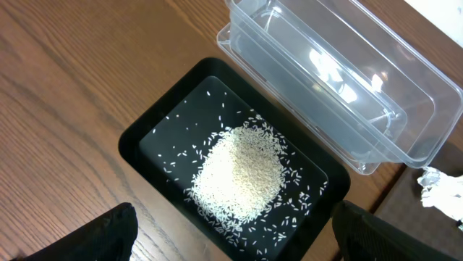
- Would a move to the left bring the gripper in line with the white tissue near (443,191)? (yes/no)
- No
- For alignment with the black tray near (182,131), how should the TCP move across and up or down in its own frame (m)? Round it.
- Left 0.07 meters, down 0.08 meters
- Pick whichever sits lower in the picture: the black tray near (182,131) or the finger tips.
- The finger tips
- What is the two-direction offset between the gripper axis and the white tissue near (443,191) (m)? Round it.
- Right 0.31 meters, down 0.16 meters
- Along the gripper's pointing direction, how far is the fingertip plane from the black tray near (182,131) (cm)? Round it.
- 24 centimeters
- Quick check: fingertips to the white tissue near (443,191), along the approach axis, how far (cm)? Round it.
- 20 centimeters
